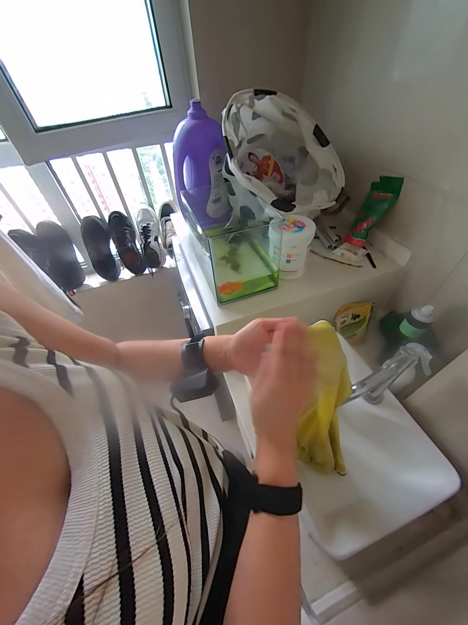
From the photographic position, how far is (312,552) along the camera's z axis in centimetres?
47.4

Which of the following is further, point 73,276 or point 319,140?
point 73,276

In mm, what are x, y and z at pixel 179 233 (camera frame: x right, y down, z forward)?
(-262, -377, 1104)

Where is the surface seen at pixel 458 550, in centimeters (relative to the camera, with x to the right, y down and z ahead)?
(39.3, 41.5, 40.3)

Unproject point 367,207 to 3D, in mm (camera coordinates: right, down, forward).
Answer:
(423, -334, 732)

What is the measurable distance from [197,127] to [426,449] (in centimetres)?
102.6

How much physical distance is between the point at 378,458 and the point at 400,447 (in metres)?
0.054

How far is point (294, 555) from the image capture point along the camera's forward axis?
0.251 meters

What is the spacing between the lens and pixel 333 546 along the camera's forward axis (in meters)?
0.396

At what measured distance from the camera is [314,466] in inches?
20.87

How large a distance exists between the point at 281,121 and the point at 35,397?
884 mm

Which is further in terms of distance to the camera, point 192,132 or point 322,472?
point 192,132

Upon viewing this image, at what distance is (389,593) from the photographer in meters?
0.382

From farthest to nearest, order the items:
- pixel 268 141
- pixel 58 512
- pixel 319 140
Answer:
pixel 268 141 → pixel 319 140 → pixel 58 512

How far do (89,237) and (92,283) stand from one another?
250 millimetres

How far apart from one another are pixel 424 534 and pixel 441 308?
20.33 inches

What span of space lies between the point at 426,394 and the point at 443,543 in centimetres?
26.7

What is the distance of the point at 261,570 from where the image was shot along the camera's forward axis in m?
0.243

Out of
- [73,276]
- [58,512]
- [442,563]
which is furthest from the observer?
[73,276]

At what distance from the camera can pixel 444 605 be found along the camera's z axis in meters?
0.299

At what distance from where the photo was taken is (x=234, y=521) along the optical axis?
30.7 cm

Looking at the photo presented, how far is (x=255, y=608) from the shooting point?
8.71 inches

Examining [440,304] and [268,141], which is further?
[268,141]
